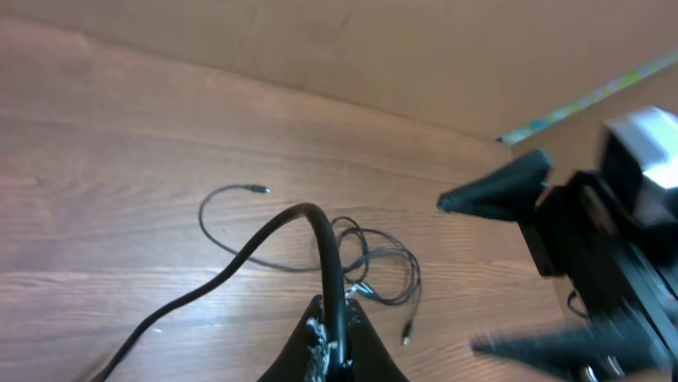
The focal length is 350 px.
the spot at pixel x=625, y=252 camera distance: 19 cm.
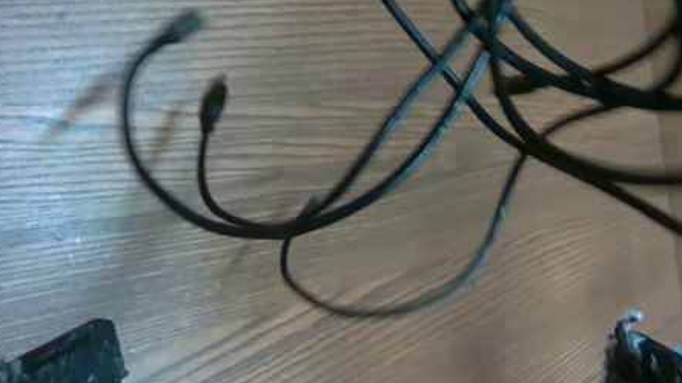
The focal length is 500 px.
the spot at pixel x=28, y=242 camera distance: 31 cm.
